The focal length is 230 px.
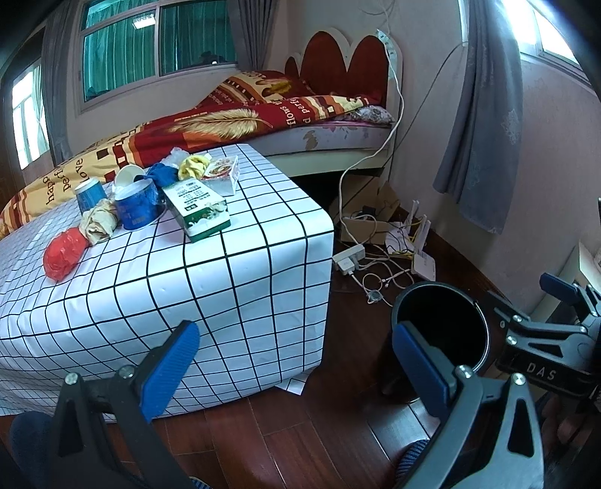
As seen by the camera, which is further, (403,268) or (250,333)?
(403,268)

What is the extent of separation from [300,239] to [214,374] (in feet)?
0.921

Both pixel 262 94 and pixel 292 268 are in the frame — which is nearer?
pixel 292 268

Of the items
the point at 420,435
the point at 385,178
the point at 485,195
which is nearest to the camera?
the point at 420,435

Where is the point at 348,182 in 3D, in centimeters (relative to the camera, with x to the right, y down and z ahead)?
(26.9, -36.0, 106.3)

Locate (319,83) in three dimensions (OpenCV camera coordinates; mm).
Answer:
(177, -1168, 1230)

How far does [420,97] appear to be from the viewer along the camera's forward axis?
2.345 ft

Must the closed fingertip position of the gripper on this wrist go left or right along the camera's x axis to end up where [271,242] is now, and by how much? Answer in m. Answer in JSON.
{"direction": "left", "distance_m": 0.024}

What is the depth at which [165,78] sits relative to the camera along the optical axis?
1349 millimetres

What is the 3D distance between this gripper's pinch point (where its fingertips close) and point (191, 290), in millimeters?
146

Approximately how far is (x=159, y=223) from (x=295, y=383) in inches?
18.70

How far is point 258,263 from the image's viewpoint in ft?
0.818

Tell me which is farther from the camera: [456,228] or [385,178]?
[385,178]

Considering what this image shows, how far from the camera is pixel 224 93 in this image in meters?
1.359

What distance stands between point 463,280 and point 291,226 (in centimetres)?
88.5

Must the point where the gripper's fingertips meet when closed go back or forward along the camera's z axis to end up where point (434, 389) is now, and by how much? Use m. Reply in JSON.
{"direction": "back", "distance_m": 0.065}

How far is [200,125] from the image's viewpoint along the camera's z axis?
61.5cm

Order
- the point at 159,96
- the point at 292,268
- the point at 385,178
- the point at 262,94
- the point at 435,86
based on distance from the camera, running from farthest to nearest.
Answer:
the point at 159,96 → the point at 262,94 → the point at 385,178 → the point at 435,86 → the point at 292,268

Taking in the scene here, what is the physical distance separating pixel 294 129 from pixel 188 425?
0.969m

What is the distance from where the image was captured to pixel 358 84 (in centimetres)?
93.6

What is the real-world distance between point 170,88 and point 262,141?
1.633 meters

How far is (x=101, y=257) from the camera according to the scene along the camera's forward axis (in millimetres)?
238

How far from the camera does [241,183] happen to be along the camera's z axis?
1.232 ft

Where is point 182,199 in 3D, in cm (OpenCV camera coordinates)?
(-13.7, -7.0, 25.6)

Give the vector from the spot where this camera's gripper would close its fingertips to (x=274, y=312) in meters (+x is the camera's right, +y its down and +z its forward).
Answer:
(-0.026, 0.043, 0.183)

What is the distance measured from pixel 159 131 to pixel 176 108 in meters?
1.447

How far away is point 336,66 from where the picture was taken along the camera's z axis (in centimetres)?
102.4
